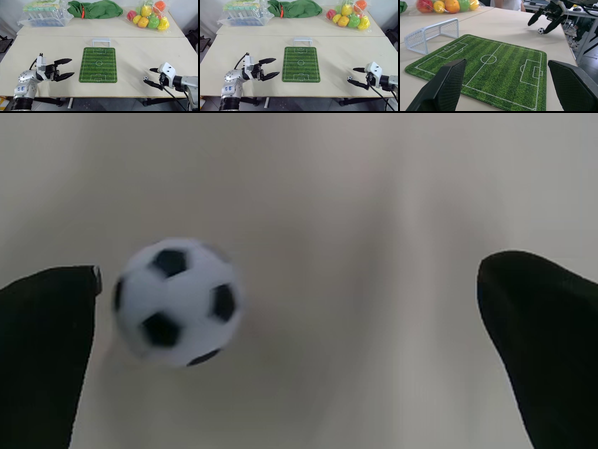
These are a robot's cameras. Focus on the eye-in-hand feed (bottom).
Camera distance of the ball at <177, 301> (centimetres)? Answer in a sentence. The z-distance from the camera to the ball at <177, 301> is 9.1 cm.
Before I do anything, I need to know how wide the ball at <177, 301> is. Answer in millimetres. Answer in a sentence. Measured across, the ball at <177, 301> comes to 22 mm.
